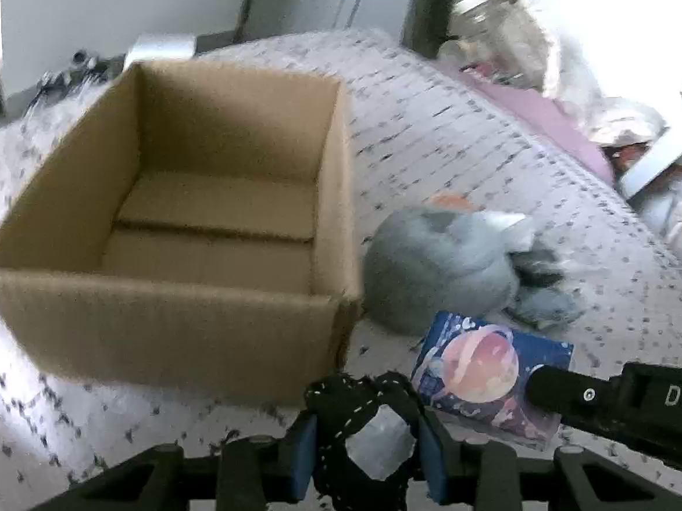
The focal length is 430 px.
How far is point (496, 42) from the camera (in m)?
0.701
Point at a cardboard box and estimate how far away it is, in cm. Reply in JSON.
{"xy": [178, 244], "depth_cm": 26.5}
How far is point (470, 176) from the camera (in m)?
0.421
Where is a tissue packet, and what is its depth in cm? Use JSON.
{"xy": [472, 367], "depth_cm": 19.8}
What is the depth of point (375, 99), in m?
0.454
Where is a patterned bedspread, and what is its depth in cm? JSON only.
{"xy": [7, 411], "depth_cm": 17.3}
